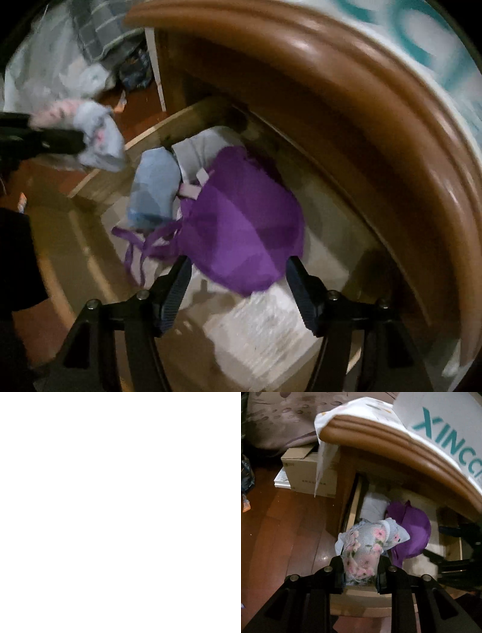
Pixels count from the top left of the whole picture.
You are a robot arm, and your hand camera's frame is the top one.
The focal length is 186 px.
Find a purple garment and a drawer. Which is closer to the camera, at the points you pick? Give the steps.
Purple garment: pixel (247, 217), depth ~ 17.4 cm
Drawer: pixel (169, 126), depth ~ 21.1 cm
Comparison: 17.4 < 21.1
Answer: purple garment
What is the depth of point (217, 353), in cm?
17.7
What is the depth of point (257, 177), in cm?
17.6
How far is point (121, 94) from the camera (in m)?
0.625
